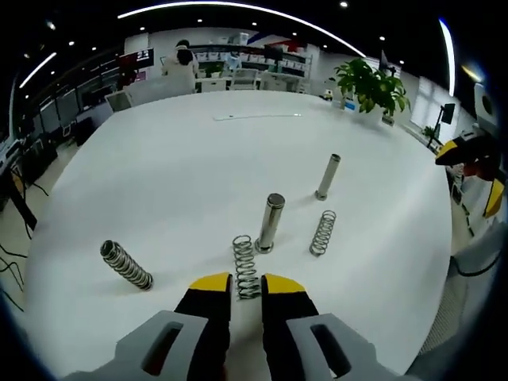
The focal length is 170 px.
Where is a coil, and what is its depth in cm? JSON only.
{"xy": [248, 282], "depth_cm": 11.9}
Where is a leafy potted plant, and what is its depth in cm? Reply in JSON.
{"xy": [373, 87], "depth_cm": 45.0}
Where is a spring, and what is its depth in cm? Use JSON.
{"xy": [325, 228], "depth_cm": 16.2}
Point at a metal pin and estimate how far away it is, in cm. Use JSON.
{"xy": [263, 245], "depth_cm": 13.6}
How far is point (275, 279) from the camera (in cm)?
9.5
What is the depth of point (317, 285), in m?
0.12
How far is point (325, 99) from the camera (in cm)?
105.4
